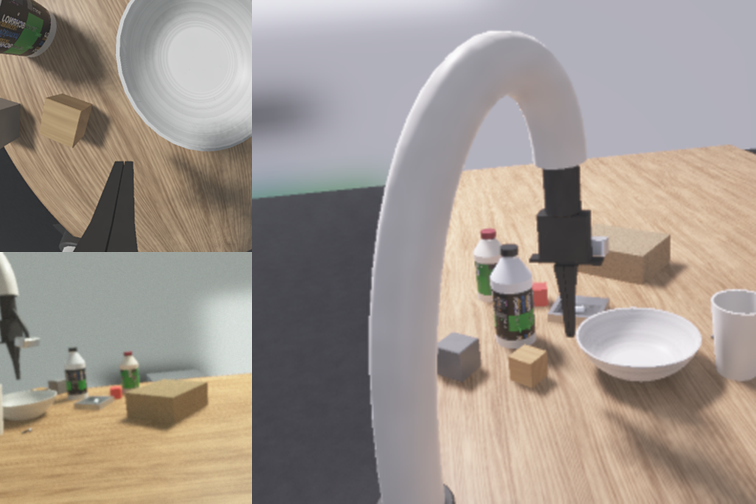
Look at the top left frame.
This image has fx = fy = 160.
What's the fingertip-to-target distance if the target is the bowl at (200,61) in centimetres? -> about 14.1 cm
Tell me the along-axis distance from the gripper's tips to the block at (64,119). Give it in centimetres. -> about 4.5 cm
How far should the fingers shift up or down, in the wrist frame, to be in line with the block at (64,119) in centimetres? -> up by 2.0 cm
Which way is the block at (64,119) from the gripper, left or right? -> left
